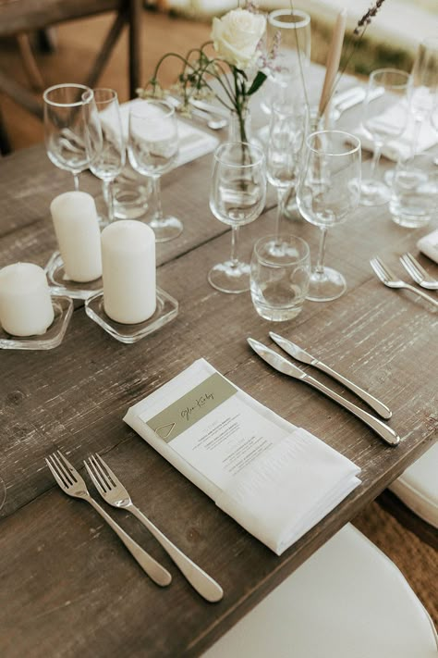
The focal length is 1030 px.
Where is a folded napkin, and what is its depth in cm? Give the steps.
Location: (248, 457)
Edge pixels: (150, 396), (329, 511)
Span in pixels = √((329 - 150)² + (511 - 396)²) = 213 px
Actual span ≈ 22.5 cm
Depth = focal length × actual span / span in pixels = 1030 × 22.5 / 213 = 108.8 cm
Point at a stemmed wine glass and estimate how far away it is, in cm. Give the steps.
Location: (328, 199)
Edge pixels: (322, 301), (334, 130)
Span in pixels = √((334 - 322)² + (301 - 130)²) = 171 px
Actual span ≈ 21.3 cm
Depth = focal length × actual span / span in pixels = 1030 × 21.3 / 171 = 128.3 cm
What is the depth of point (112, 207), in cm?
145.1
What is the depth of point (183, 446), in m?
1.112
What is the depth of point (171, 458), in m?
1.104
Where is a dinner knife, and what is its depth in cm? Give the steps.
Location: (324, 390)
Edge pixels: (247, 340), (398, 440)
Span in pixels = √((398 - 247)² + (440 - 340)²) = 181 px
Actual span ≈ 21.0 cm
Depth = focal length × actual span / span in pixels = 1030 × 21.0 / 181 = 119.5 cm
